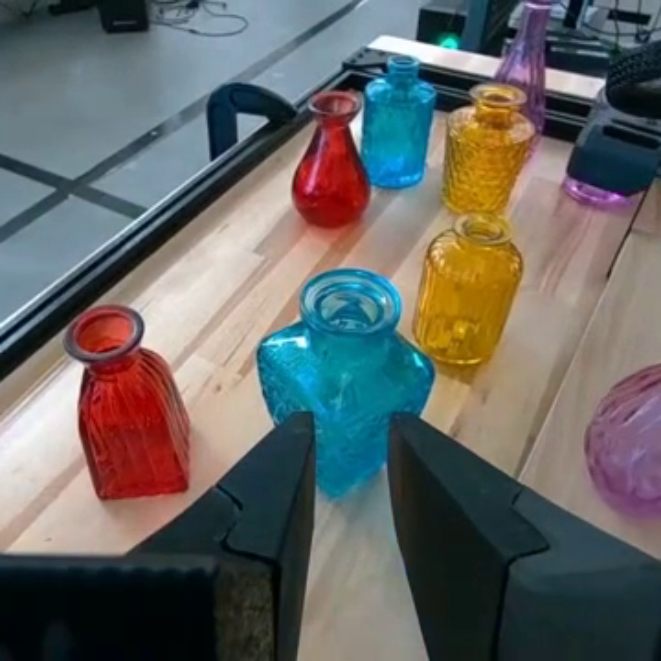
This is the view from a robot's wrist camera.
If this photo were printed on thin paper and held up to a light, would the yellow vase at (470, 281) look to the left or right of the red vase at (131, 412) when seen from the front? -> Right.
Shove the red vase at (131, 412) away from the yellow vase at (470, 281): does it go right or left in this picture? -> Left.
